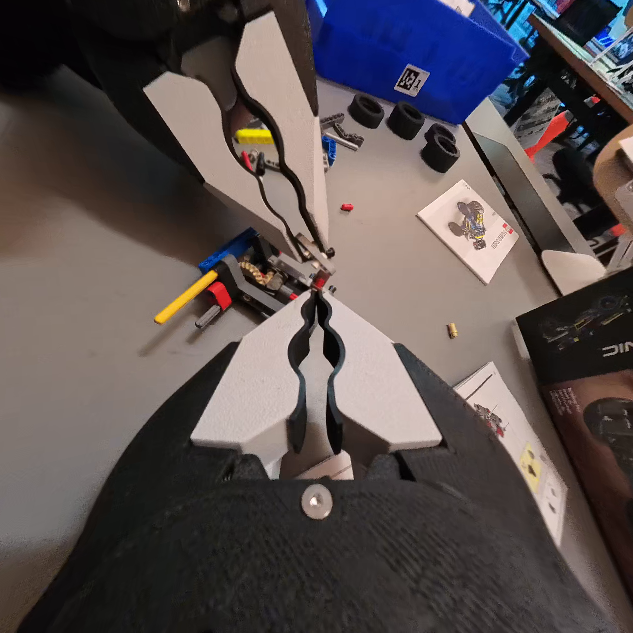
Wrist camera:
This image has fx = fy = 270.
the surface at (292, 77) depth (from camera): 12.0 cm.
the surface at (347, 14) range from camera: 28.1 cm.
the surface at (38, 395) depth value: 11.4 cm.
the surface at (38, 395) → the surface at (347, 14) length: 41.9 cm.
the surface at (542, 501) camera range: 17.1 cm.
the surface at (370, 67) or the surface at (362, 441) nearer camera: The surface at (362, 441).
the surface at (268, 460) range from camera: 7.2 cm.
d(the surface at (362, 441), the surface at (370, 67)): 44.0 cm.
